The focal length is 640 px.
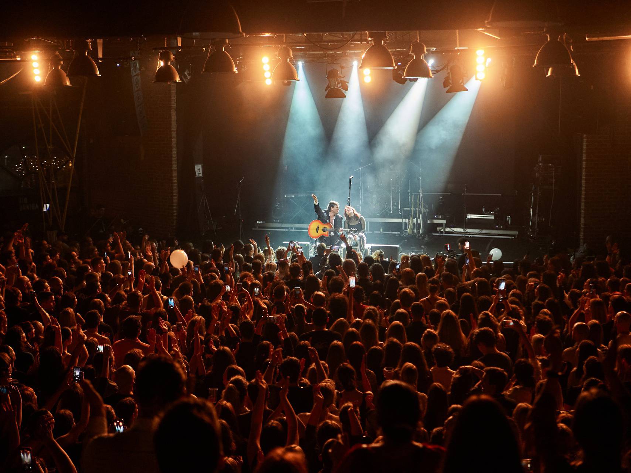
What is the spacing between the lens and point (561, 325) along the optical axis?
19.4 ft

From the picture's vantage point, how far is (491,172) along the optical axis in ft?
54.6

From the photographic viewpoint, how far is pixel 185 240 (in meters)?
14.2

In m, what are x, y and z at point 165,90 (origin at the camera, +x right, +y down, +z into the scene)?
(-3.28, -3.19, 14.02)

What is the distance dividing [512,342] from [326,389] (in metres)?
2.14

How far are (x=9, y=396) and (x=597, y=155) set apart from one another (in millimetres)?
11744

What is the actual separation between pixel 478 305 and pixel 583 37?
4.45 meters

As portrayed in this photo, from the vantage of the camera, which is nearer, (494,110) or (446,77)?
(446,77)

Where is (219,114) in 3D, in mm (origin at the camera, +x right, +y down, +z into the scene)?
(-2622, -3329, 17480)

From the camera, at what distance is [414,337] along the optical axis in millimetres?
5320

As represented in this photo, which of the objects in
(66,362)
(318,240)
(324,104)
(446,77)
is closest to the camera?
(66,362)

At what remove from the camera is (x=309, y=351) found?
12.9ft

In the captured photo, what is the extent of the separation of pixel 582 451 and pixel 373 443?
2.40 feet

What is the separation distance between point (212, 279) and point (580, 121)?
25.2 feet

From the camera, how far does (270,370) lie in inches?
155

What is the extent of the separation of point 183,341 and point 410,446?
3.47 m

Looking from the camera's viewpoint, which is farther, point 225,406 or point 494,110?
point 494,110

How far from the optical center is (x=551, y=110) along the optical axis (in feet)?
39.4

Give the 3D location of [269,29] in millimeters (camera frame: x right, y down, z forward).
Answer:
(-391, -1748, 5421)

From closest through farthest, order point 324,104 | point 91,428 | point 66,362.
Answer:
point 91,428 < point 66,362 < point 324,104

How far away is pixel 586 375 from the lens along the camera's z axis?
3.86m

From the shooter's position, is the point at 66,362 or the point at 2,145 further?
the point at 2,145

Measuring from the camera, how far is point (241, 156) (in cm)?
1792
